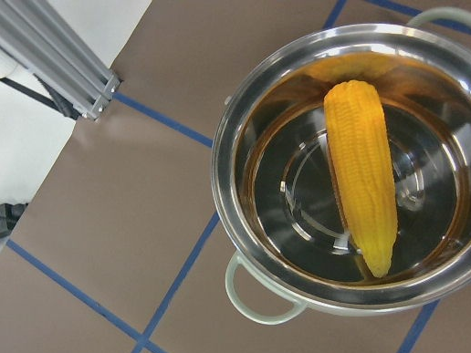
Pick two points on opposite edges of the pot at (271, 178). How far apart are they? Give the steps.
True span ≈ 23.8 cm
Edge pixels: (346, 26), (346, 315)
Span in the image = 315 − 26 = 289 px
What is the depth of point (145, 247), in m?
0.510
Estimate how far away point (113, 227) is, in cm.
52.7
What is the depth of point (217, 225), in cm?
49.1
